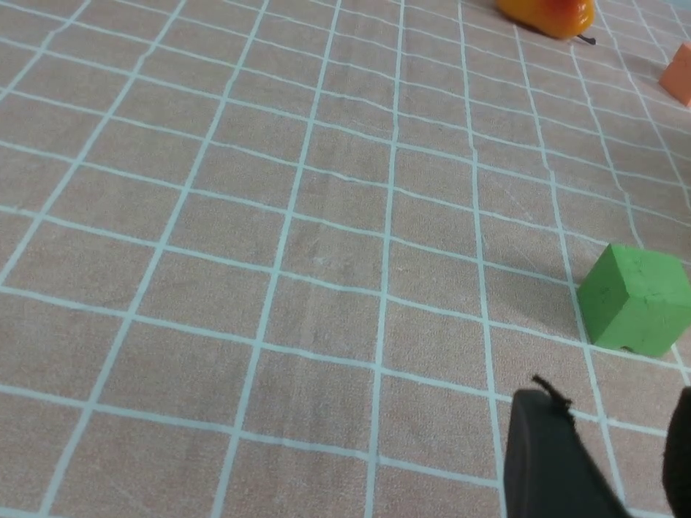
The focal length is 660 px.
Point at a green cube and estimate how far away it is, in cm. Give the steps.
Position in the image: (635, 300)
Endpoints: (629, 351), (647, 250)
Span in the image = √((647 − 629)² + (351 − 250)²) = 103 px
Real span ≈ 4.4 cm
Distance = focal length × real span / span in the image = 660 × 4.4 / 103 = 28.2 cm
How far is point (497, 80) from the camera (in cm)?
46.4
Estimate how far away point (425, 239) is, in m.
0.311
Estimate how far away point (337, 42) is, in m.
0.435
